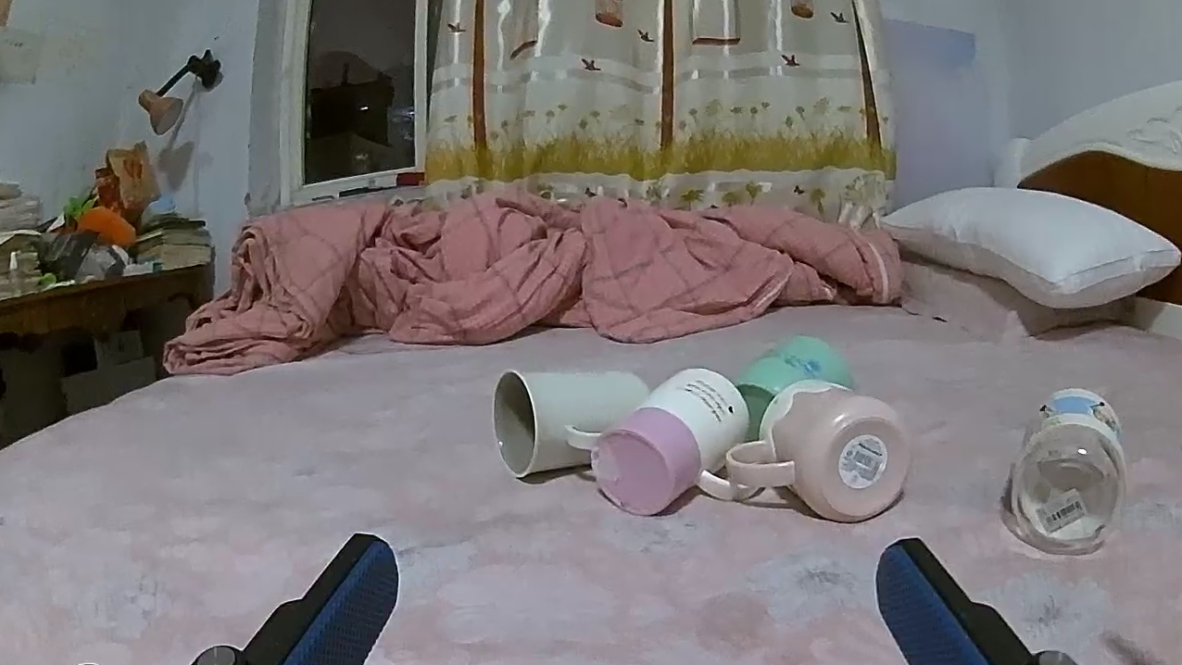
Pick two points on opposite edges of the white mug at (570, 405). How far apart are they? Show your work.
Actual span: about 7.1 cm
Edge pixels: (570, 371), (570, 468)
Span in pixels = 468 - 371 = 97 px
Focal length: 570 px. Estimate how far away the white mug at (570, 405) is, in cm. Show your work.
Depth = focal length * actual span / span in pixels = 570 * 7.1 / 97 = 41.7 cm
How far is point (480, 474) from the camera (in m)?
0.420
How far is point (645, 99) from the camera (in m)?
1.277
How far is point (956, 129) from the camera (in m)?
1.286
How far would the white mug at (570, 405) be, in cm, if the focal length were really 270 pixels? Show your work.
Depth = focal length * actual span / span in pixels = 270 * 7.1 / 97 = 19.8 cm
